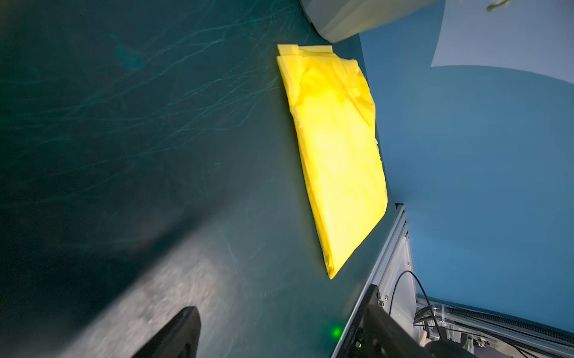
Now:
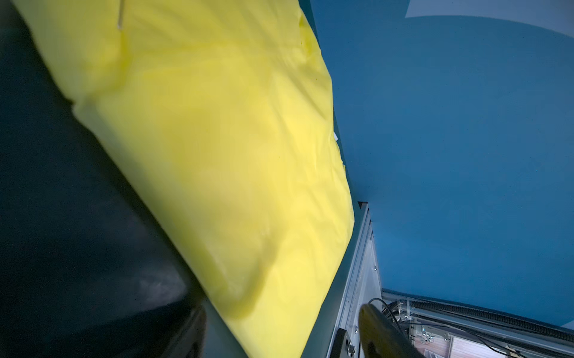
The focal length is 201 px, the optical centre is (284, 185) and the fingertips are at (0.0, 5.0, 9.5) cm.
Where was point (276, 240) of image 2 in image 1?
[340, 180]
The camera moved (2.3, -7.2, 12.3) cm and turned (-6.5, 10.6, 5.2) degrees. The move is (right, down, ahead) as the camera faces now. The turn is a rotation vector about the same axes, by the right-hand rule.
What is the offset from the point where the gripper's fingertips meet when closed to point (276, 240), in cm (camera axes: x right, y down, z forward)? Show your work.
In image 1: (340, 180)
Lens distortion: small
Without the rotation = (340, 180) rotated by (6.5, -10.6, -5.2) degrees = (300, 154)
Parallax in y = 154 - 240 = -86 px
Pixels from centre = 154 - 185 = -31 px
Depth = (focal length * move down - pixels from centre * move ahead) / parallax = (201 * (-7.2) - (-31) * 12.3) / (-86) = (-1447.2 - (-381.3)) / (-86) = -1065.9 / (-86) = 12.4 cm
Right of the camera ~ -0.5 cm
Down from the camera ~ 3.2 cm
From the fingertips = (right, down, depth) - fingertips = (-0.5, 3.2, 12.4) - (0.0, 5.0, 9.5) = (-0.5, -1.8, 2.9) cm
Between the fingers? no
